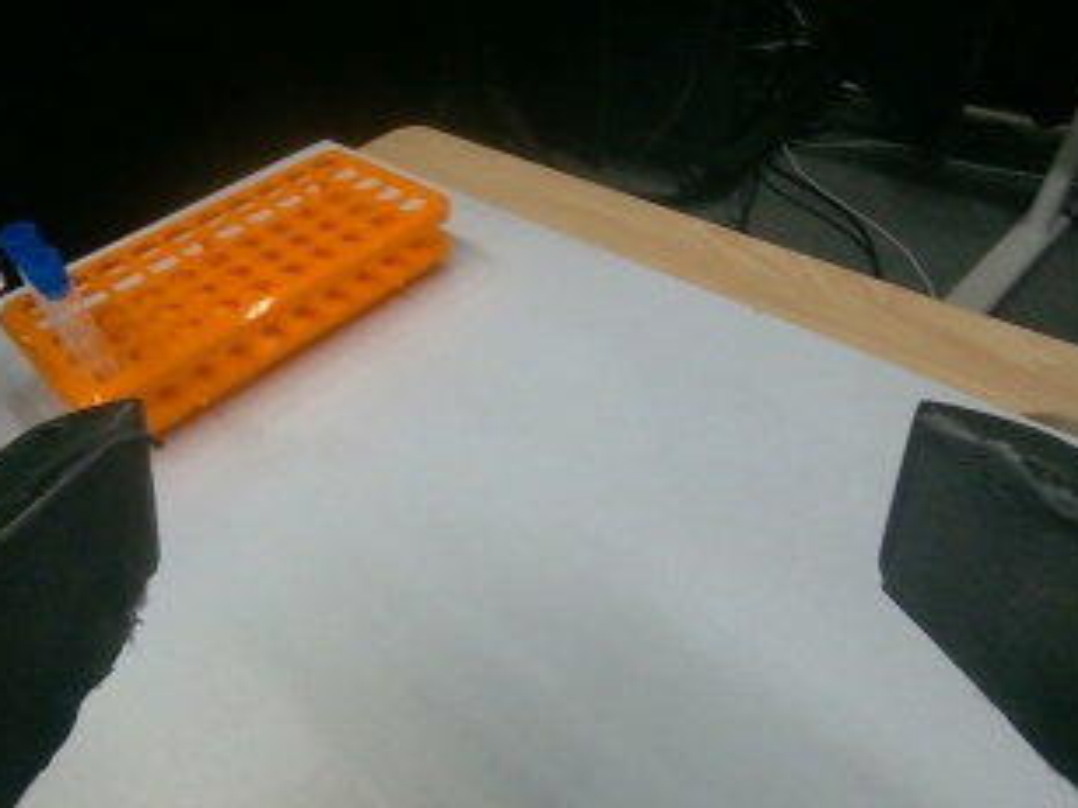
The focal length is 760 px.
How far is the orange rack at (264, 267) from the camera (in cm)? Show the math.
Real size ≈ 23.9 cm
Edges: (53, 384), (424, 186)
Size in the image = √((424 - 53)² + (384 - 186)²) = 421 px
Depth = focal length · real size / size in the image = 760 · 23.9 / 421 = 43.1 cm
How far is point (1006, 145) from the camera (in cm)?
173.7
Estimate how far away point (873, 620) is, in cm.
28.5
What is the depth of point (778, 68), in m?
1.69
